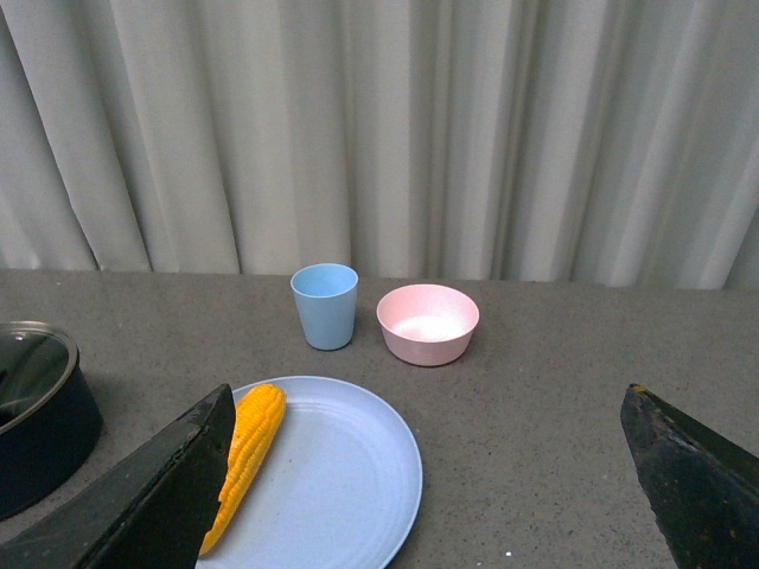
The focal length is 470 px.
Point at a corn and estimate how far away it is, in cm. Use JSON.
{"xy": [262, 406], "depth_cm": 42.9}
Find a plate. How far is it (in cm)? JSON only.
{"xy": [333, 498], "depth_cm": 39.0}
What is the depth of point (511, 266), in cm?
73.4
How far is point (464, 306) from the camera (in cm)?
57.9
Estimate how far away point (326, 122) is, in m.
0.613
